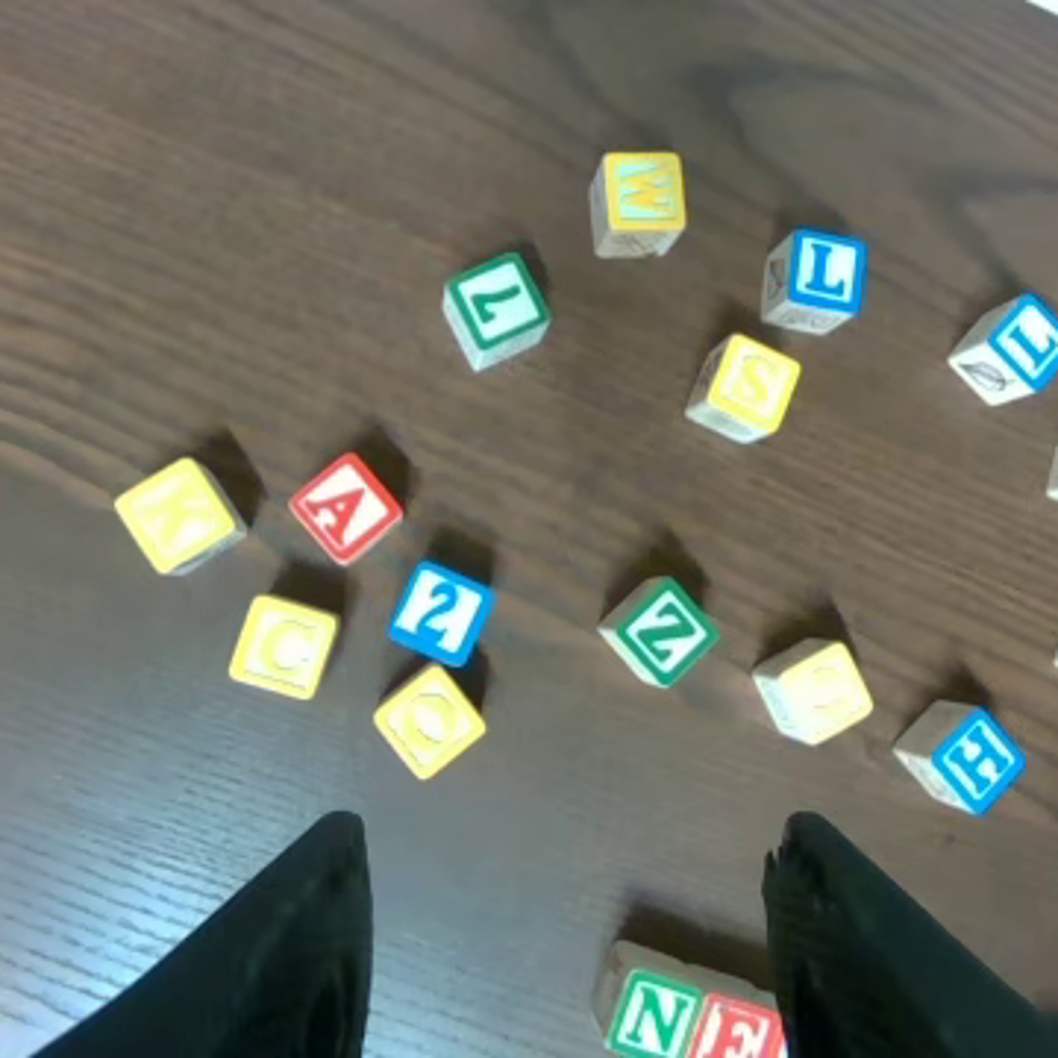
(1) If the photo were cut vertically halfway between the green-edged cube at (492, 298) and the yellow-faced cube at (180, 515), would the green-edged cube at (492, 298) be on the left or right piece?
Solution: right
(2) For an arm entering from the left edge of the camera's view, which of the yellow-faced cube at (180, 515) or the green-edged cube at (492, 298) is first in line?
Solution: the yellow-faced cube
